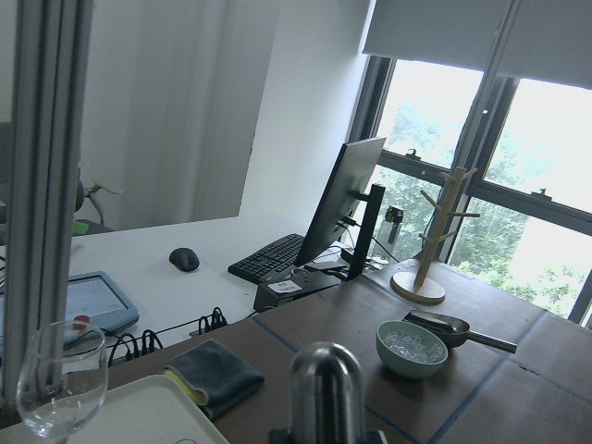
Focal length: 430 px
The z-distance from the camera to point [262, 321] is 87.1 centimeters.
The camera is separated from point [139, 363] by 67.9 centimeters.
The distance of point [139, 363] from point [262, 321] is about 26.3 centimeters.
Measured from the camera, the closer of point [436, 308] and point [419, 428] is point [419, 428].
In camera coordinates, point [340, 199] has a depth of 112.8 centimeters.
The depth of point [212, 329] is 88.2 centimeters.
